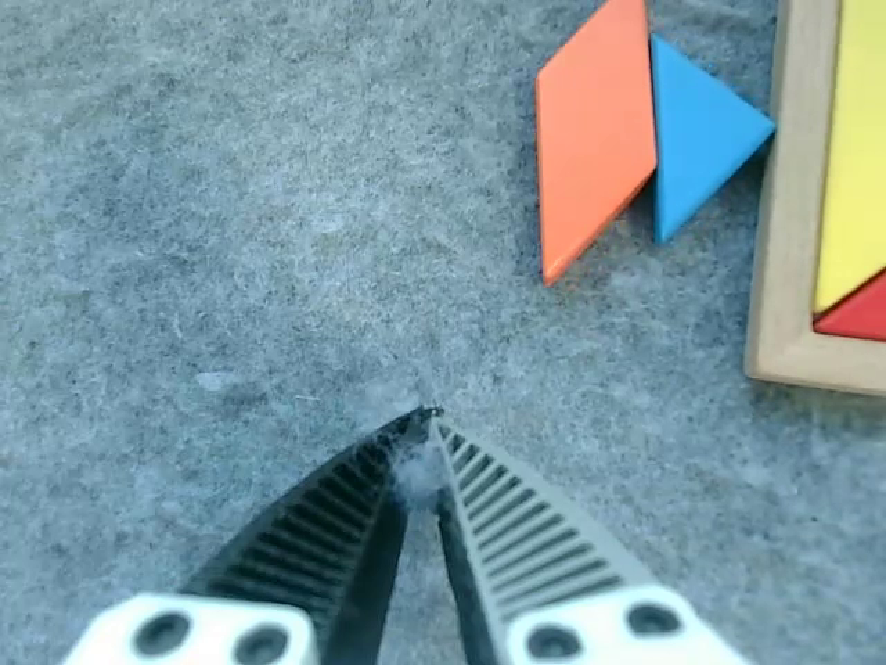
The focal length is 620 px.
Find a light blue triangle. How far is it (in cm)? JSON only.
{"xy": [699, 132], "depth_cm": 13.2}
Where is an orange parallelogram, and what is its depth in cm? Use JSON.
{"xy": [597, 132], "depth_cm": 13.5}
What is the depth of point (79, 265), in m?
0.16
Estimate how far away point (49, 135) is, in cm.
17.1
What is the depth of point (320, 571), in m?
0.09
